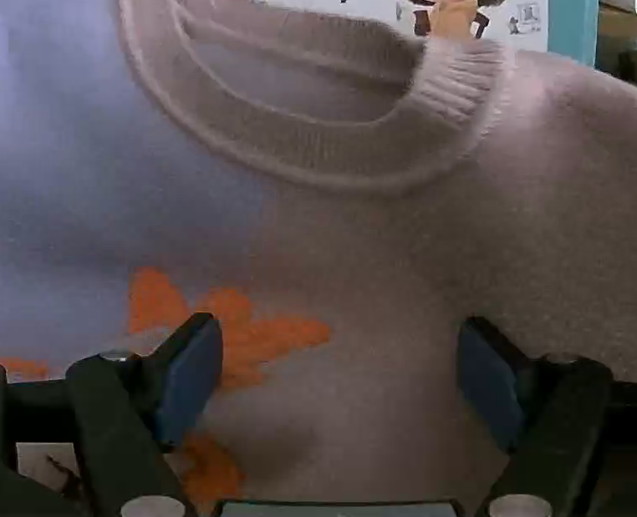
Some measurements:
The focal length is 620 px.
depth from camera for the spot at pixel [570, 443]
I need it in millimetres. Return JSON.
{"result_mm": 68}
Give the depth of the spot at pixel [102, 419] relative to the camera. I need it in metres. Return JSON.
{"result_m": 0.077}
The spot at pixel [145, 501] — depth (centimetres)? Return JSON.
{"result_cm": 6.1}
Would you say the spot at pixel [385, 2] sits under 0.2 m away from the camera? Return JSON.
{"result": false}
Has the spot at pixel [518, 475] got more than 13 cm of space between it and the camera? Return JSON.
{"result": false}
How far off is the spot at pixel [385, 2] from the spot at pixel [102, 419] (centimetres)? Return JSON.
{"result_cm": 31.7}
